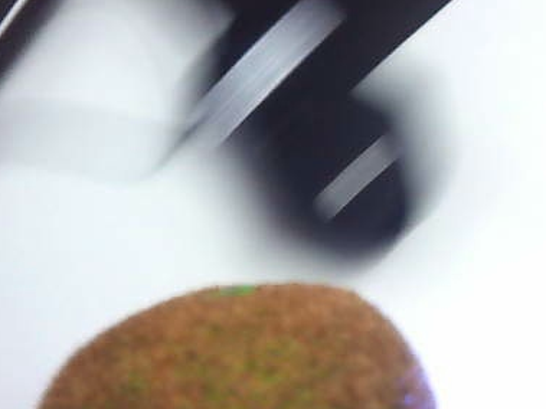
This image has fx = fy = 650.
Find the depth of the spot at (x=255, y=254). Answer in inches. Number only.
10.6

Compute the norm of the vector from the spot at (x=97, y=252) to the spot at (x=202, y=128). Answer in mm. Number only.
70

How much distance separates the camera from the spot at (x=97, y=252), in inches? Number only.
10.9

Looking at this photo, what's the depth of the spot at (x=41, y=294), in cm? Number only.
27.2

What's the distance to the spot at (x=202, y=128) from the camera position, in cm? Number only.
29.4

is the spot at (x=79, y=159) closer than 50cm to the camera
Yes

